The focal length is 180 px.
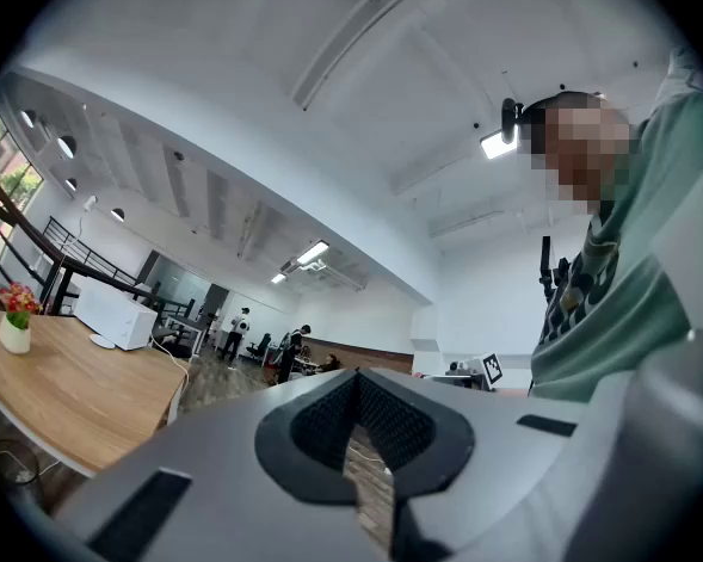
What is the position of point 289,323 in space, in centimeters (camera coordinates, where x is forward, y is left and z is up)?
(646.9, 232.8, -162.5)

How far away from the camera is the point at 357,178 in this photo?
1.877 meters

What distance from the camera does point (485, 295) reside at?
2.039 meters

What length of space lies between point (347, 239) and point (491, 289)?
1962 mm

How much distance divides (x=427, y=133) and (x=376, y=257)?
1555mm

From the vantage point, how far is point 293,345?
4053mm

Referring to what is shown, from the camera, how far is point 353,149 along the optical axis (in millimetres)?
1920

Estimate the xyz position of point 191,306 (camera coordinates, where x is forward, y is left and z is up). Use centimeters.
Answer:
(483.0, 534.5, -87.4)

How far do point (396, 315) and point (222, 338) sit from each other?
552.4cm

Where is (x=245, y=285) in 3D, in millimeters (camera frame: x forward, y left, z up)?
(5974, 3854, -190)

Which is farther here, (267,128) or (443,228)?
(443,228)

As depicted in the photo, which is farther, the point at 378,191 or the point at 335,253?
the point at 335,253

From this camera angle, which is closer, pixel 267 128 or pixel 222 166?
pixel 222 166

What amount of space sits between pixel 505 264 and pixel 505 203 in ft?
2.636

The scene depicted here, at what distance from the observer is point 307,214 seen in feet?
4.649

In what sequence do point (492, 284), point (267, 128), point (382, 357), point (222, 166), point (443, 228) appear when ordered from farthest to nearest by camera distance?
point (382, 357) > point (443, 228) > point (492, 284) > point (267, 128) > point (222, 166)

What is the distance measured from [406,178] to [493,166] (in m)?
1.093

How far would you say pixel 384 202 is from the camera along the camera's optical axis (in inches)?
82.79

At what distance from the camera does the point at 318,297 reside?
19.765 ft

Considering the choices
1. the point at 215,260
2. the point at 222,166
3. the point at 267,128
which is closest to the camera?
the point at 222,166

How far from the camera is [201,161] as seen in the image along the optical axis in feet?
3.327

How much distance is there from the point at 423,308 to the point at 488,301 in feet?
3.002

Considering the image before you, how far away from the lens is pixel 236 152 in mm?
1086
